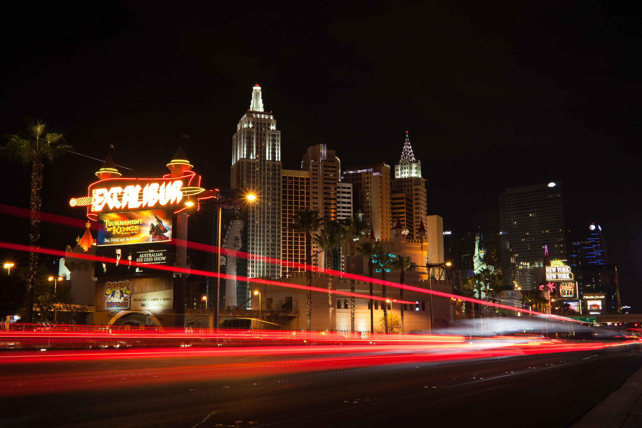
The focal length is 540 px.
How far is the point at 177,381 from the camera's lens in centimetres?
1542

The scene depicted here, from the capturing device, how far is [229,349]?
30.3 m

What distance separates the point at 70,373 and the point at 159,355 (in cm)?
879

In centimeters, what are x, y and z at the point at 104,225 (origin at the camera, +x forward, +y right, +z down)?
(5725, -2279, 123)

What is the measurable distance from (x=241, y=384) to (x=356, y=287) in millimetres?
63069

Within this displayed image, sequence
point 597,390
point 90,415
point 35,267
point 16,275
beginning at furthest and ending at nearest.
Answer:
point 16,275, point 35,267, point 597,390, point 90,415

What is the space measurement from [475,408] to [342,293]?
6014 centimetres

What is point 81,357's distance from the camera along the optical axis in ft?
79.8

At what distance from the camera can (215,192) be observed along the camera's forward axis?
45594mm

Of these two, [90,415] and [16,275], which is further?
[16,275]

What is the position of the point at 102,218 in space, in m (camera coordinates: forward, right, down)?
(57.38, -23.13, 0.44)

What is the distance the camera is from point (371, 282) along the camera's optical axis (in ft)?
232

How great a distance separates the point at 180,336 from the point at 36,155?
17.6 m

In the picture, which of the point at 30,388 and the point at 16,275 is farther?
the point at 16,275

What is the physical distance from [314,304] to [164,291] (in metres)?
22.9

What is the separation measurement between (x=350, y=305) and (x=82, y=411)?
66.7 metres

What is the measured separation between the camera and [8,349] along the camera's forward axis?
27953 mm

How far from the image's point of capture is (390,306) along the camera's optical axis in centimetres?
7950

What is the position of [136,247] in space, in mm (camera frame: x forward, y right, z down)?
(56625, -19237, 3492)

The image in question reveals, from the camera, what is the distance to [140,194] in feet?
183

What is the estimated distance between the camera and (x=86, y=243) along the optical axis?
75312mm

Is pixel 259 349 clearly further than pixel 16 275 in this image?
No

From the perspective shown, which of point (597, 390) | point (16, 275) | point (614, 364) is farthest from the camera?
point (16, 275)
